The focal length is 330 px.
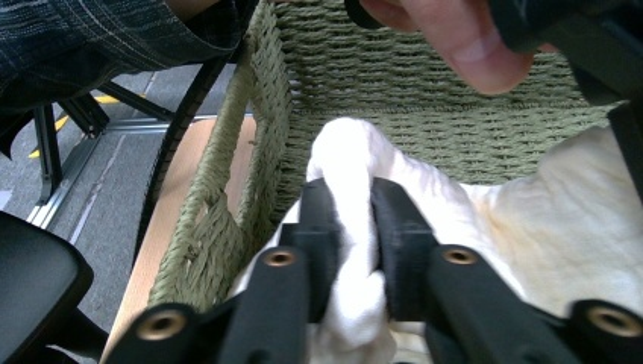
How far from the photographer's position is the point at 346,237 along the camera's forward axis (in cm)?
8.5

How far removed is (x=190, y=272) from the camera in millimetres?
121

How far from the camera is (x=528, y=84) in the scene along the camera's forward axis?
0.287 meters

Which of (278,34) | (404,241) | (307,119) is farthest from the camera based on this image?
(307,119)

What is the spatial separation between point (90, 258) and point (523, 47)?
1218mm

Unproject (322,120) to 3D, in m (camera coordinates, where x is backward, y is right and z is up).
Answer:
(-0.310, 0.002, 0.059)

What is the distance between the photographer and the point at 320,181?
0.350ft

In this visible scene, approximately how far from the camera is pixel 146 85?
1.433 meters

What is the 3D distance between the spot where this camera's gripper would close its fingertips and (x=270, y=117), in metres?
0.142

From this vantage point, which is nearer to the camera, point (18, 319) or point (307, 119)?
point (18, 319)

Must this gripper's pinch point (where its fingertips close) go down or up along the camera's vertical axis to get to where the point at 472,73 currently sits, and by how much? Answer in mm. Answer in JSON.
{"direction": "up", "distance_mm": 35}

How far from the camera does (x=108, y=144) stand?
1.263 metres

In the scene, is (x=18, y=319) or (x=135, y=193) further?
(x=135, y=193)

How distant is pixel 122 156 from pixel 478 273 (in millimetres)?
1396

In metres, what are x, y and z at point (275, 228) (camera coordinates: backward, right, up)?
(-0.243, -0.033, -0.033)

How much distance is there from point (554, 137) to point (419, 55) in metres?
0.136

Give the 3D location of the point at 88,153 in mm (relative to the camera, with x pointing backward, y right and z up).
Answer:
(-1242, -880, 110)

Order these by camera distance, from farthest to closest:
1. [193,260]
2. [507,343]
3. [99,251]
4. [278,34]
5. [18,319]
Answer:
[99,251], [278,34], [18,319], [193,260], [507,343]

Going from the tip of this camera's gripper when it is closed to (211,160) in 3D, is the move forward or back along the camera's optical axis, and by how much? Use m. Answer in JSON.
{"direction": "forward", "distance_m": 0.029}

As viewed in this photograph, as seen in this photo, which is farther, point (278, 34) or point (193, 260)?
point (278, 34)

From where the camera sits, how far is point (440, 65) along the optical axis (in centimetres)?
27.7

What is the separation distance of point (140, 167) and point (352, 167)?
50.11 inches

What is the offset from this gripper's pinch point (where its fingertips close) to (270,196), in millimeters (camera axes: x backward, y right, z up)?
(-128, -45, -2)

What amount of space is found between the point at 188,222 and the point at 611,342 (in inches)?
4.70

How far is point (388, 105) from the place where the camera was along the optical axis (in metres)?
0.311

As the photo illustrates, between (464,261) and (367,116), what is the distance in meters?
0.254

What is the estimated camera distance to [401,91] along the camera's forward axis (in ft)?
0.980
